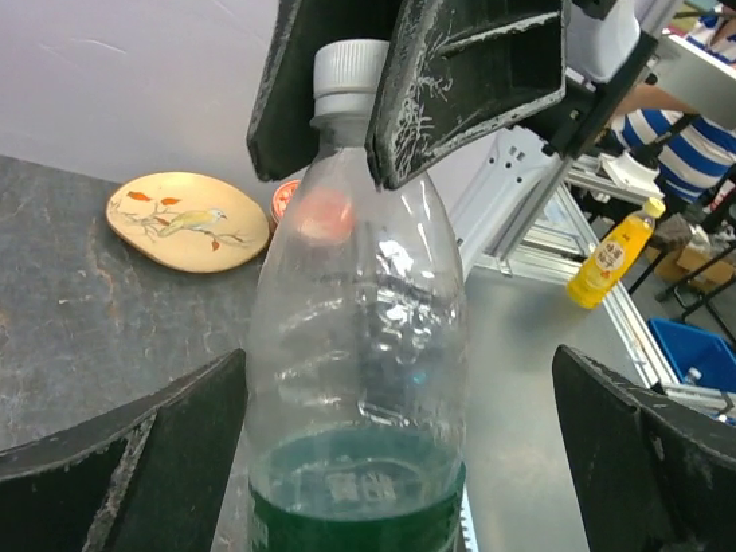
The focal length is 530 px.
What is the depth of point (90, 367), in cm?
52.5
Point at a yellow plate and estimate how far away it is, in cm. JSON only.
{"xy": [187, 219], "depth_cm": 71.6}
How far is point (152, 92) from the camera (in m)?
0.702
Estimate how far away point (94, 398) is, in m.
0.504
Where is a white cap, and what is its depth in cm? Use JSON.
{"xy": [348, 65], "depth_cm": 13.0}
